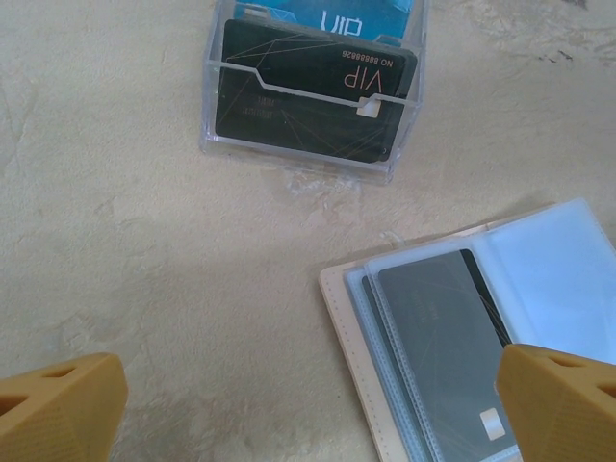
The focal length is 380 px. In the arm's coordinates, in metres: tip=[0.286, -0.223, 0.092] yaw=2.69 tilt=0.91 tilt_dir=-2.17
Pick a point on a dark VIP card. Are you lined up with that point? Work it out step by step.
Dark VIP card: at (300, 58)
Where the gripper would land if lowered straight down: (272, 381)
Gap right in the picture ≈ 0.001 m
Gap up in the picture ≈ 0.140 m
Picture right, in the arm's axes = (cos(yaw), sin(yaw)) = (cos(2.69), sin(2.69)) = (-0.900, 0.436)
Picture up, in the arm's axes = (-sin(yaw), cos(yaw)) = (-0.436, -0.900)
Move = gap right · picture right + gap up · picture up = 0.001 · (-0.900, 0.436) + 0.140 · (-0.436, -0.900) = (-0.062, -0.126) m
New position = tip + move = (0.286, -0.223) + (-0.062, -0.126) = (0.224, -0.349) m
Length of the move = √((-0.062)² + (-0.126)²) = 0.140 m
Lined up (within 0.02 m)? 0.140 ≥ 0.02, so no
